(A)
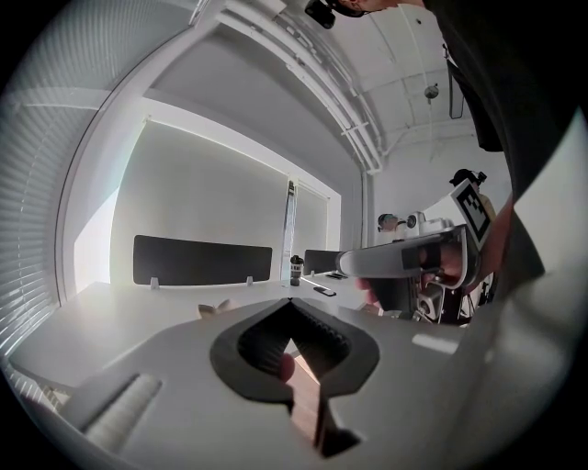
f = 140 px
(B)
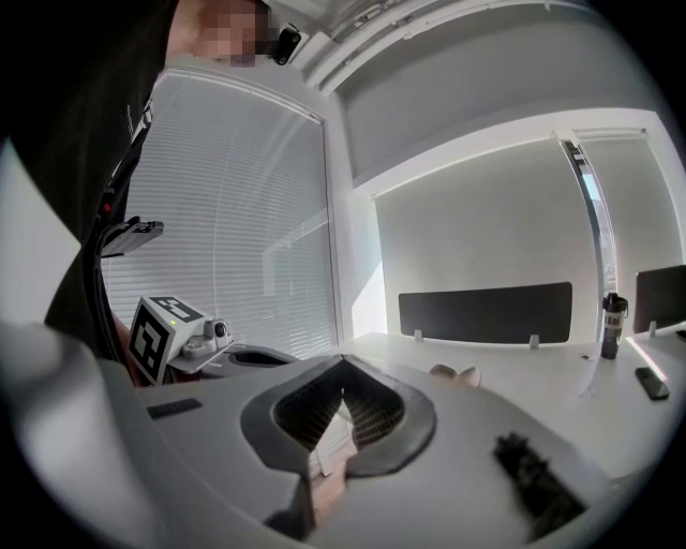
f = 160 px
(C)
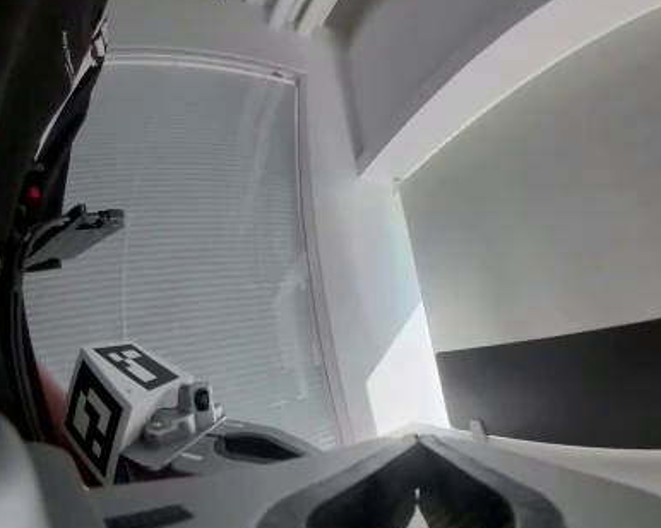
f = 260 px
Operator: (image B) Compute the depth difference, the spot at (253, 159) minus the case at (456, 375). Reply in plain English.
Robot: The additional distance from the camera to the spot at (253, 159), beyond the case at (456, 375), is 10.2 in.
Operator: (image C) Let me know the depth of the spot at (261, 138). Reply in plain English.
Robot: Looking through the camera, the spot at (261, 138) is about 42.2 in away.
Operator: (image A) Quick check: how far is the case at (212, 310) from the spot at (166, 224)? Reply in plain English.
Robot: A straight line from the case at (212, 310) to the spot at (166, 224) would be 24.1 in long.
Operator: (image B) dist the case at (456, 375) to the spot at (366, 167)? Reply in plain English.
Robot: The Euclidean distance from the case at (456, 375) to the spot at (366, 167) measures 52.9 in.
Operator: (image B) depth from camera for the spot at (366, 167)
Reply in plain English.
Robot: The spot at (366, 167) sits 43.2 in from the camera.
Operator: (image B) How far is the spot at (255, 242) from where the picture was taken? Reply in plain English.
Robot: The spot at (255, 242) is at a depth of 25.5 in.
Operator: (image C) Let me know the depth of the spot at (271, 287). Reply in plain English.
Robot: In camera coordinates, the spot at (271, 287) has a depth of 34.4 in.
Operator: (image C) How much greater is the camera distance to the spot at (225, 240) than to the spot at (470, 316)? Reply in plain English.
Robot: The spot at (225, 240) sits deeper in the scene than the spot at (470, 316), by 5.4 in.
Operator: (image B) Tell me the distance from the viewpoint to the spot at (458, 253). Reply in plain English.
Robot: The spot at (458, 253) appears at a camera distance of 31.4 in.
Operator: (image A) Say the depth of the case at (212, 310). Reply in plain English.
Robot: Along the camera's viewing axis, the case at (212, 310) is 17.2 in out.
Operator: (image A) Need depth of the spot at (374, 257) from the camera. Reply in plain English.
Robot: By my estimate, the spot at (374, 257) is 4.5 in from the camera.
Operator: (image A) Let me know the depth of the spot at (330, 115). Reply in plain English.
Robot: The picture puts the spot at (330, 115) at a depth of 74.8 in.
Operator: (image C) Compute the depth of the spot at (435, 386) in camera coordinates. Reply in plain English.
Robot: Along the camera's viewing axis, the spot at (435, 386) is 34.9 in out.
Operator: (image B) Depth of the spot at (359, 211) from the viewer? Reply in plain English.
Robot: The spot at (359, 211) has a depth from the camera of 44.5 in.
